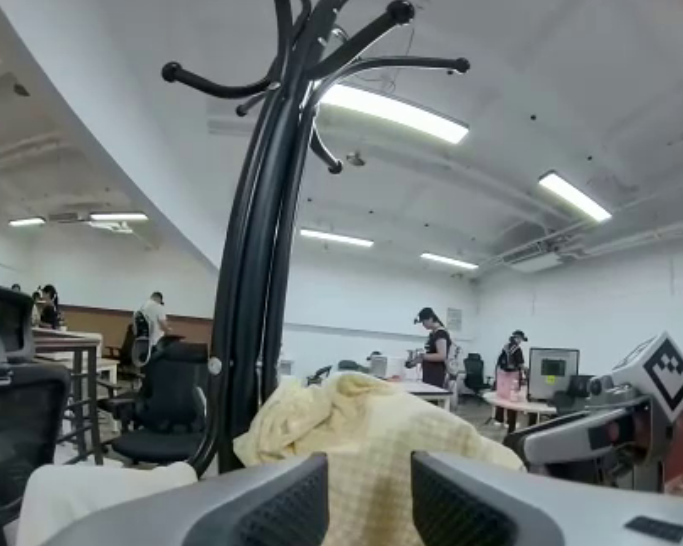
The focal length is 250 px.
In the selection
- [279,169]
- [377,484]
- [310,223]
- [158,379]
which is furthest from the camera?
[310,223]

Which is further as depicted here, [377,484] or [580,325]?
[580,325]

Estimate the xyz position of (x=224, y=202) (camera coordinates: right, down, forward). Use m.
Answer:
(-1.771, -1.117, 3.813)

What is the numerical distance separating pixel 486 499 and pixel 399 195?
13.577 ft

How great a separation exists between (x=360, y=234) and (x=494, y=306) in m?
3.39

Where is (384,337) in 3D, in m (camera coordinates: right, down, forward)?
(0.922, 1.367, 5.276)

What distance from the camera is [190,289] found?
4.79 metres

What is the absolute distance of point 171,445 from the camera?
1.11 metres

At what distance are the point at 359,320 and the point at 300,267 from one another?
1.64 metres

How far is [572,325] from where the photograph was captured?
313.3cm

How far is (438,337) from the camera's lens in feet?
8.49

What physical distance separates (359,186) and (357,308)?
2.50 metres

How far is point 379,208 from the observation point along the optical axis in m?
4.29

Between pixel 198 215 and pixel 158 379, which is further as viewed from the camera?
pixel 198 215

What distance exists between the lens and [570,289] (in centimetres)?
335.6

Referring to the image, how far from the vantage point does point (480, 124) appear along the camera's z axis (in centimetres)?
251.0

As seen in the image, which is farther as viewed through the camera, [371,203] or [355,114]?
[371,203]

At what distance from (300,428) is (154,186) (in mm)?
2579

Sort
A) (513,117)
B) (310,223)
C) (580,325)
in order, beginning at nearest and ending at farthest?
1. (513,117)
2. (580,325)
3. (310,223)

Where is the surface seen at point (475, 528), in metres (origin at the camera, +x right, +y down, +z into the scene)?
(0.038, 0.072, 0.043)

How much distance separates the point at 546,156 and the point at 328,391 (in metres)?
3.83

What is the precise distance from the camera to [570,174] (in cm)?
264.1

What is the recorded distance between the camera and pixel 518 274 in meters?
4.67
